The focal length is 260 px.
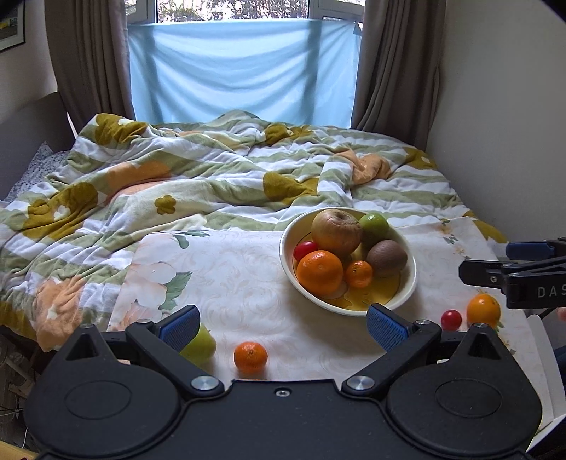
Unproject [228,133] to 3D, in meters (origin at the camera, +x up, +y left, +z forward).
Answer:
(0.480, 0.230, 1.022)

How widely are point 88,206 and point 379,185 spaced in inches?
40.47

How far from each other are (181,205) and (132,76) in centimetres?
106.9

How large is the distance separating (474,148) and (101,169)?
1.520 m

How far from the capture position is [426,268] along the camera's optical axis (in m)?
0.378

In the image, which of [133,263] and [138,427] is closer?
[138,427]

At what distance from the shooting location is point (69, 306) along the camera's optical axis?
1.588ft

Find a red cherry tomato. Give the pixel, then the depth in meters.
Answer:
(305,249), 0.349 meters

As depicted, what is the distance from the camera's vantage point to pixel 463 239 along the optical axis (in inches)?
16.94

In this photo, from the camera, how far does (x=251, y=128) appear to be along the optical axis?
106.1 cm

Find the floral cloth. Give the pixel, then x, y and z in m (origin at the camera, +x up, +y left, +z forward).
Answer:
[230,276], at (-0.040, 0.072, 0.353)

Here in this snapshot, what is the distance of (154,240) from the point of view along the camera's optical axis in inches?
15.44

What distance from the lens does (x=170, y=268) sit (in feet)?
1.166

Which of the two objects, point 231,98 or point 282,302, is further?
point 231,98

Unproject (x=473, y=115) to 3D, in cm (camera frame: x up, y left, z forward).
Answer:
(57.9, -83.7, 82.8)

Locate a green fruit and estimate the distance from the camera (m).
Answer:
(374, 225), 0.366 m

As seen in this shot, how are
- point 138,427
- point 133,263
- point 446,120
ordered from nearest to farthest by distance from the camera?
point 138,427, point 133,263, point 446,120

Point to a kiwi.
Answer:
(387, 262)

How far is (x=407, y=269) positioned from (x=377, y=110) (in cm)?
122.2

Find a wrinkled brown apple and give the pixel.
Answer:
(336, 232)

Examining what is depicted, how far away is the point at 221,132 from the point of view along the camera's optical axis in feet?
3.278

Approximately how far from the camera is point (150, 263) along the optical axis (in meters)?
0.358

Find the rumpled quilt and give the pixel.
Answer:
(177,177)
